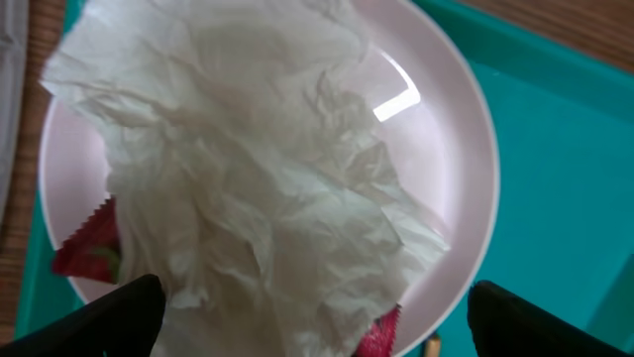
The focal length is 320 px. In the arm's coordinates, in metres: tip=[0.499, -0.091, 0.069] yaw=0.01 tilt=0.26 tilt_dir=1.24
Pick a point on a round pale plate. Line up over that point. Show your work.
Round pale plate: at (414, 80)
Spot straight below the gripper: (308, 252)
Offset right in the image: about 0.048 m
Offset up in the image: about 0.066 m
Image right, in the arm's axes = (cos(yaw), sin(yaw)) = (cos(0.01), sin(0.01)) = (1.000, 0.010)
Image up, in the arm's axes = (-sin(yaw), cos(yaw)) = (-0.010, 1.000)
Move = offset right * image right + offset up * image up = 0.048 * (1.000, 0.010) + 0.066 * (-0.010, 1.000) = (0.047, 0.066) m
New position = tip + move = (0.499, -0.091) + (0.047, 0.066) = (0.546, -0.025) m
Length of the move = sqrt(0.047^2 + 0.066^2) = 0.081 m
Already lined up (within 0.02 m)? 0.081 >= 0.02, so no
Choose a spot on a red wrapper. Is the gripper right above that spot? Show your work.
Red wrapper: at (89, 254)
Spot straight below the gripper: (308, 252)
Offset right in the image: about -0.073 m
Offset up in the image: about 0.007 m
Image right, in the arm's axes = (cos(yaw), sin(yaw)) = (cos(0.01), sin(0.01)) = (1.000, 0.010)
Image up, in the arm's axes = (-sin(yaw), cos(yaw)) = (-0.010, 1.000)
Move = offset right * image right + offset up * image up = -0.073 * (1.000, 0.010) + 0.007 * (-0.010, 1.000) = (-0.073, 0.006) m
New position = tip + move = (0.499, -0.091) + (-0.073, 0.006) = (0.426, -0.085) m
Length of the move = sqrt((-0.073)^2 + 0.006^2) = 0.073 m
Lined up (within 0.02 m)? 0.073 >= 0.02, so no
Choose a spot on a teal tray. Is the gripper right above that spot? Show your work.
Teal tray: at (560, 95)
Spot straight below the gripper: (308, 252)
Offset right in the image: about 0.124 m
Offset up in the image: about 0.061 m
Image right, in the arm's axes = (cos(yaw), sin(yaw)) = (cos(0.01), sin(0.01)) = (1.000, 0.010)
Image up, in the arm's axes = (-sin(yaw), cos(yaw)) = (-0.010, 1.000)
Move = offset right * image right + offset up * image up = 0.124 * (1.000, 0.010) + 0.061 * (-0.010, 1.000) = (0.123, 0.062) m
New position = tip + move = (0.499, -0.091) + (0.123, 0.062) = (0.622, -0.029) m
Length of the move = sqrt(0.123^2 + 0.062^2) = 0.138 m
Lined up (within 0.02 m)? 0.138 >= 0.02, so no
